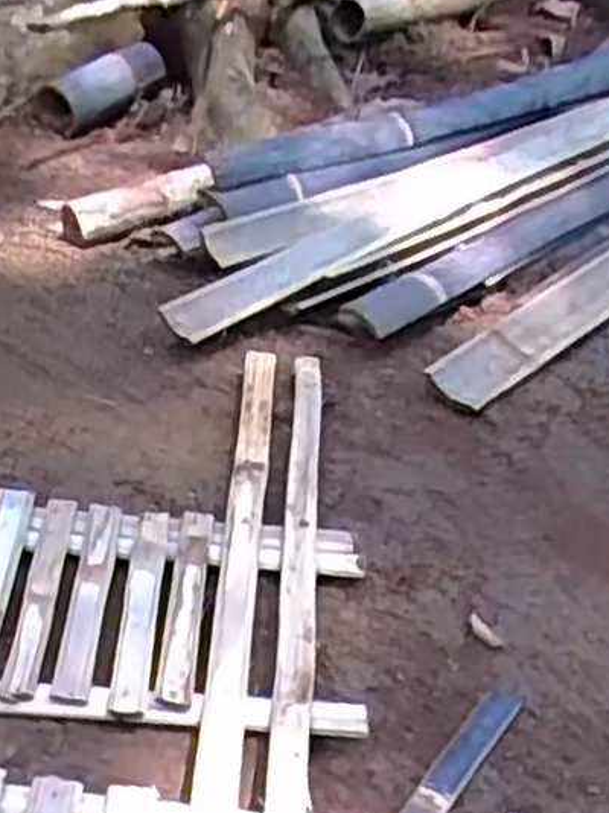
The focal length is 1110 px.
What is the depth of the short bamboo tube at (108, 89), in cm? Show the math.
Edges: (42, 120), (161, 55)
Real span ≈ 22.8 cm
Apparent span = √((161 - 42)² + (120 - 55)²) = 136 px
Distance from the camera = focal length × real span / apparent span = 1110 × 22.8 / 136 = 186.1 cm
